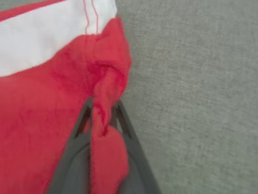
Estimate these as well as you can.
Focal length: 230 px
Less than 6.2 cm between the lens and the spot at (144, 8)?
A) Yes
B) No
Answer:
B
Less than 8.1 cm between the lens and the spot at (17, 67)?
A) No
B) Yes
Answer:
A
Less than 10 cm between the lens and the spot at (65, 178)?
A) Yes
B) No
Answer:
A
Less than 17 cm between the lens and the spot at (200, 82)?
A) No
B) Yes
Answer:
B
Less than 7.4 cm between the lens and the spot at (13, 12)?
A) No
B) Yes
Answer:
A
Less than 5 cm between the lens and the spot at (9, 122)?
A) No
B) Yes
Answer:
A
